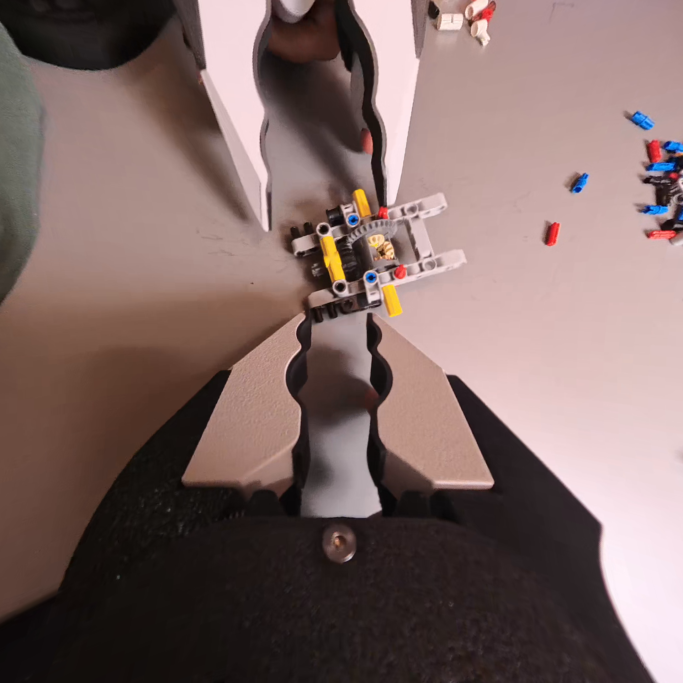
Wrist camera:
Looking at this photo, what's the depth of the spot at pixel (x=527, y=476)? 2.5 inches.
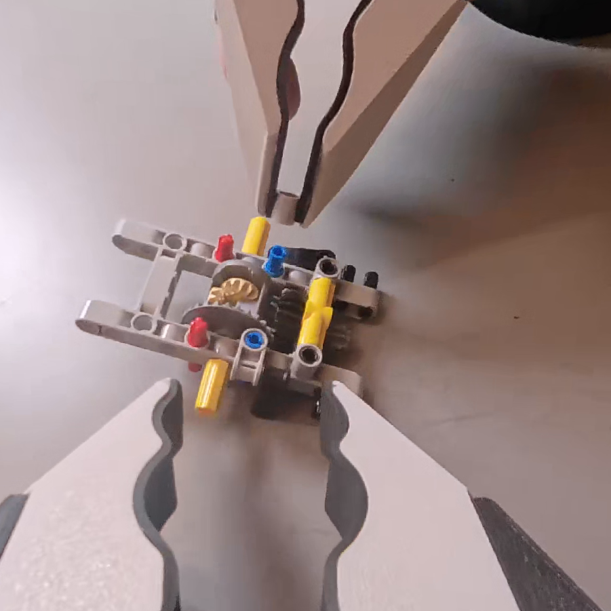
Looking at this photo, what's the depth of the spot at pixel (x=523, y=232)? 8.4 inches.
